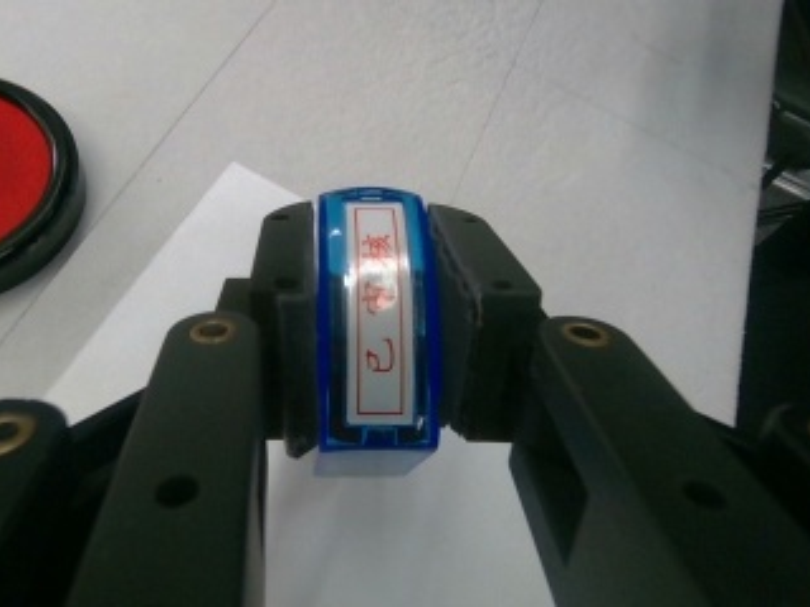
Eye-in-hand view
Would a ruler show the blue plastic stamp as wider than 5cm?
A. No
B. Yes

A

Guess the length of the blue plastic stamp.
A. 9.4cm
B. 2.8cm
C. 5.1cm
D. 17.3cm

C

